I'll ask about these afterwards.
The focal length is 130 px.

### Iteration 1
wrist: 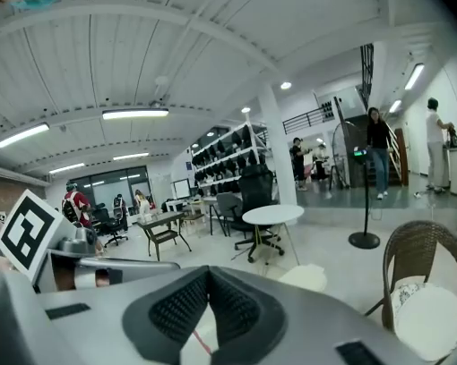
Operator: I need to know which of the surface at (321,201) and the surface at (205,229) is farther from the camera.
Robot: surface at (205,229)
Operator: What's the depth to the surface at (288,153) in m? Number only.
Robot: 2.30
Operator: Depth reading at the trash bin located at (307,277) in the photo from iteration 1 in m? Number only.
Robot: 0.58
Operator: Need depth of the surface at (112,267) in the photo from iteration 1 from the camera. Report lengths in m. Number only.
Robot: 0.08

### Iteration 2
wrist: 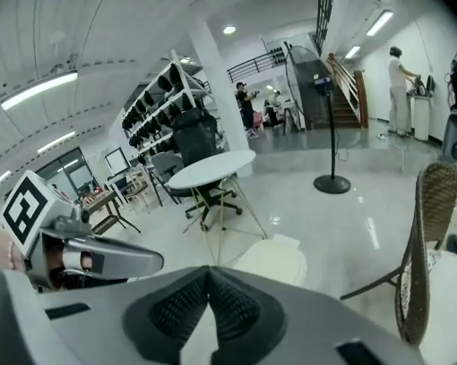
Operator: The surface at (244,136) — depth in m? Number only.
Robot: 2.04
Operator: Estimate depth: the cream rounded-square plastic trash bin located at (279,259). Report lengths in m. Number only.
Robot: 0.40
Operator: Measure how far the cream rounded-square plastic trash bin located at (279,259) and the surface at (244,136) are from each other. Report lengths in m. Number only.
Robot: 1.90
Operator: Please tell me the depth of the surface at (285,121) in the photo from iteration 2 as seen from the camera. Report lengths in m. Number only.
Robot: 3.20

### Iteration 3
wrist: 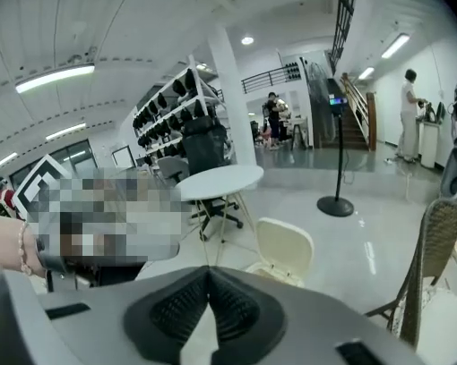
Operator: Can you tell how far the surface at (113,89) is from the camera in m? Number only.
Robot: 2.24
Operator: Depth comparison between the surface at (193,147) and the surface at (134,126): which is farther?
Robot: surface at (134,126)
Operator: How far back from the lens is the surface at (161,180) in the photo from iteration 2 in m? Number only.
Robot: 1.81
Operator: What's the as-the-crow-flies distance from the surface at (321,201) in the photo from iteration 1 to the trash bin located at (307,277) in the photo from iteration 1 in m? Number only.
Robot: 2.21
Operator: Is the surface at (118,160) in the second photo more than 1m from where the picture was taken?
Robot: Yes.
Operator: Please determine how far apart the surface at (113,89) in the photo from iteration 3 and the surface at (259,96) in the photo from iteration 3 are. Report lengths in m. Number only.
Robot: 6.41
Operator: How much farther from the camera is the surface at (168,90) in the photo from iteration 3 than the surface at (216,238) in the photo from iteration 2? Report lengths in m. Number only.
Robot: 0.65
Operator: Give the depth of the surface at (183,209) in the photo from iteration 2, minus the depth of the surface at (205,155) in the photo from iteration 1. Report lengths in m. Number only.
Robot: -1.27
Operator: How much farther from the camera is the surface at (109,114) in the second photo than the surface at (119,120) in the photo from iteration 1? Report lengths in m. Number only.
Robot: 0.74
